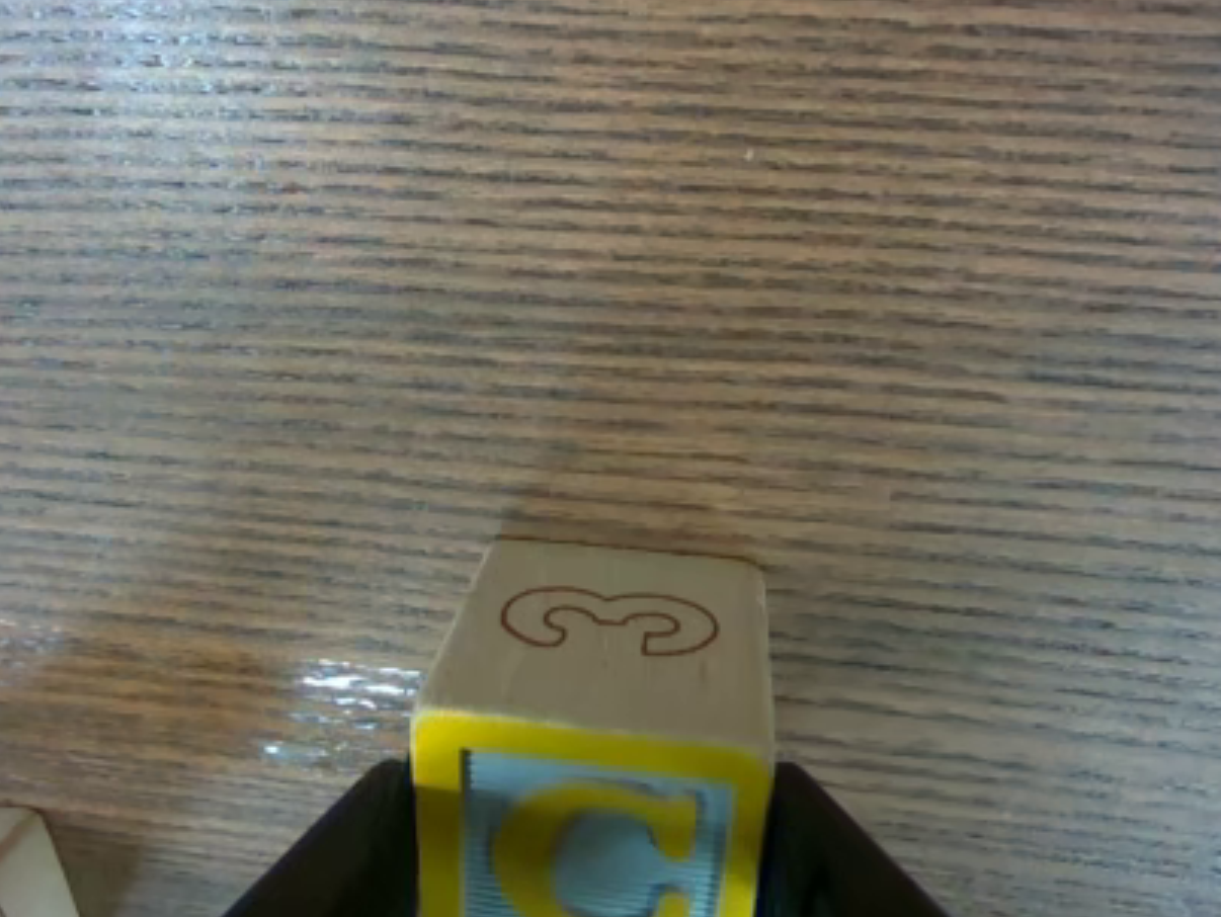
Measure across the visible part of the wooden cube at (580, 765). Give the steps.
Physical size ≈ 2.9 cm
Opposite edges: (414, 750), (768, 782)
Apparent size = √((768 - 414)² + (782 - 750)²) = 355 px
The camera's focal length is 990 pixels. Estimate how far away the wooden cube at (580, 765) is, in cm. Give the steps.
Depth = focal length × physical size / apparent size = 990 × 2.9 / 355 = 8.1 cm
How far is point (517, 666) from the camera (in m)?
0.087
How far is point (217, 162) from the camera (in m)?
0.096
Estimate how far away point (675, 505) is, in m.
0.104
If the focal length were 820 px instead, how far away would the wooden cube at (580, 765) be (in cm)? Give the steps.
Depth = focal length × physical size / apparent size = 820 × 2.9 / 355 = 6.7 cm
